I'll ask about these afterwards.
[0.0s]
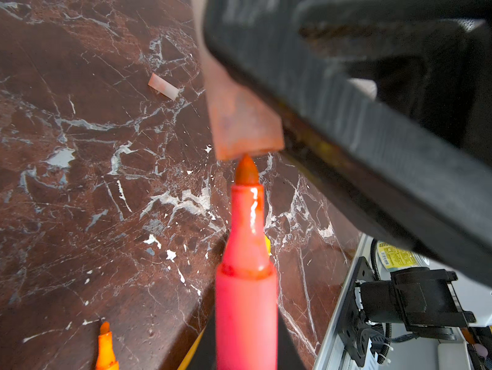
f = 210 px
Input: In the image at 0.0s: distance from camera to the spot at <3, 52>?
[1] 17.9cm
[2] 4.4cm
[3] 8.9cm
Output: 1
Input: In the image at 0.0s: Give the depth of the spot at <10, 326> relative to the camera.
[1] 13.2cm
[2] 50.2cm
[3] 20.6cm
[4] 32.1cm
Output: 1
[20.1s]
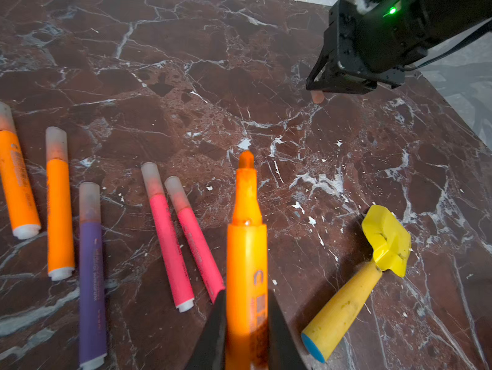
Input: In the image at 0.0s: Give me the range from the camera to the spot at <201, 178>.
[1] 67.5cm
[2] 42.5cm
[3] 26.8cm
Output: 3
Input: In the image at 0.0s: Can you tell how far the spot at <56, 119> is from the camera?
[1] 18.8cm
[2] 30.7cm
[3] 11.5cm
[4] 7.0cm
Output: 1
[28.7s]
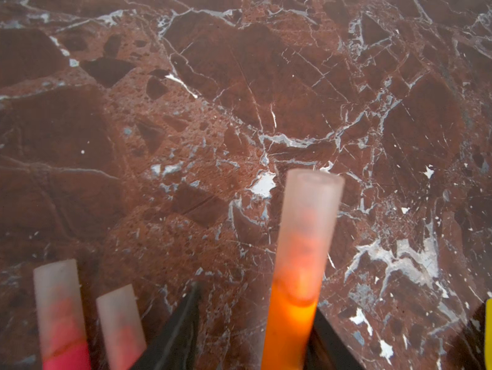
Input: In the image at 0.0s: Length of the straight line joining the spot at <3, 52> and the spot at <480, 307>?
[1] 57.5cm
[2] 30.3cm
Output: 1
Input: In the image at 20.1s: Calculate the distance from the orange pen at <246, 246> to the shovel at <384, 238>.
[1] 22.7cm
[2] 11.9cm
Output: 1
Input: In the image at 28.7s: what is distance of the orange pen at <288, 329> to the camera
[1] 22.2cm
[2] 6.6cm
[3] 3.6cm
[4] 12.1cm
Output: 2
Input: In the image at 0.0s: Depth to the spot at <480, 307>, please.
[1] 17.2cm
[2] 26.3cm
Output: 2
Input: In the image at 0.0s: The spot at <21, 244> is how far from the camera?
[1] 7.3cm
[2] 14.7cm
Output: 2
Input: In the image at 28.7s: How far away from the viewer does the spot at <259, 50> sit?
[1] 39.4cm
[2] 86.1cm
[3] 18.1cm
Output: 3
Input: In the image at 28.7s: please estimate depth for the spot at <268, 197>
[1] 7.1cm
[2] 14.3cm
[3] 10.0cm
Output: 2
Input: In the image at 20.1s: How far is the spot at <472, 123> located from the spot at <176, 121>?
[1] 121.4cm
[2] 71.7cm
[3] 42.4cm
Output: 2
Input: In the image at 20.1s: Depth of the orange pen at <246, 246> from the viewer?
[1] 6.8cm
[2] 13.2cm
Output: 1
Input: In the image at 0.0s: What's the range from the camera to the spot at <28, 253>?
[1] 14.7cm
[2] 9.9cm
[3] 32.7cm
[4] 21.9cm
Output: 1
